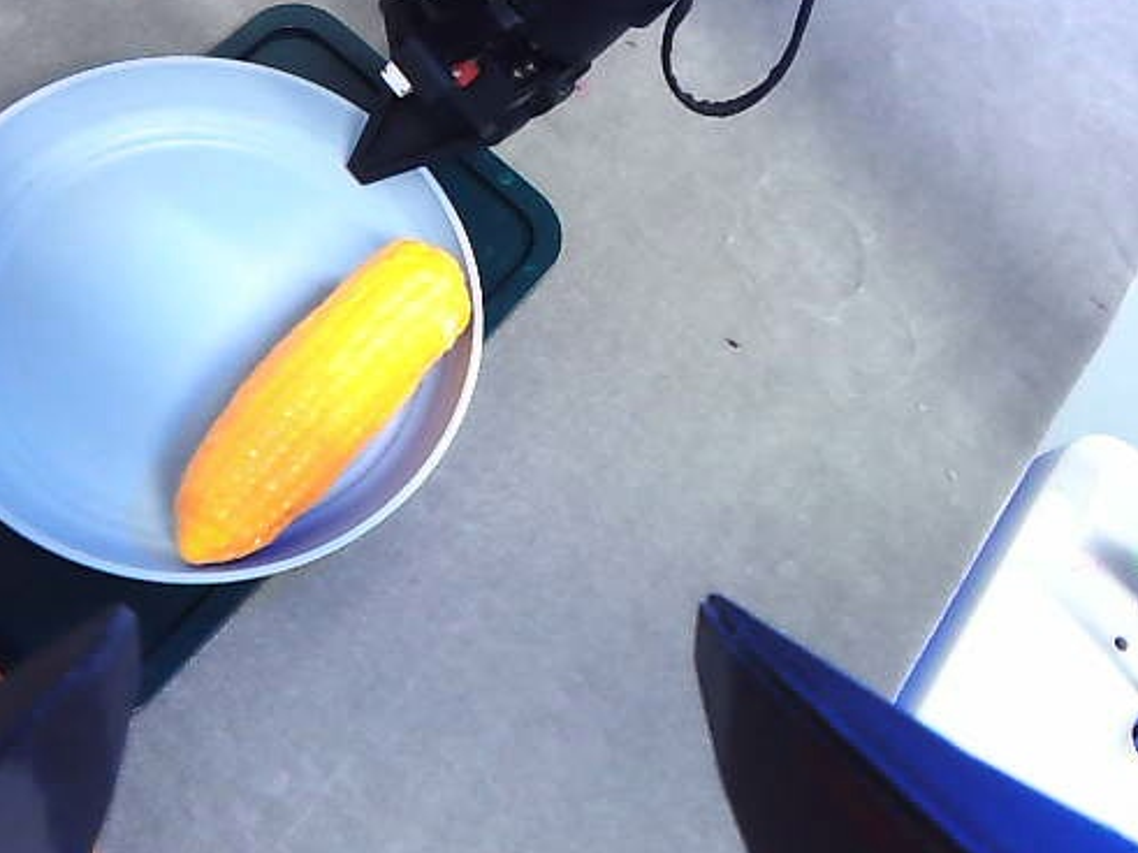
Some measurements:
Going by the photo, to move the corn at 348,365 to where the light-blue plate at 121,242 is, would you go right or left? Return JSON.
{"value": "left"}
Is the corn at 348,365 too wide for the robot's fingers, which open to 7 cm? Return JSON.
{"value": false}
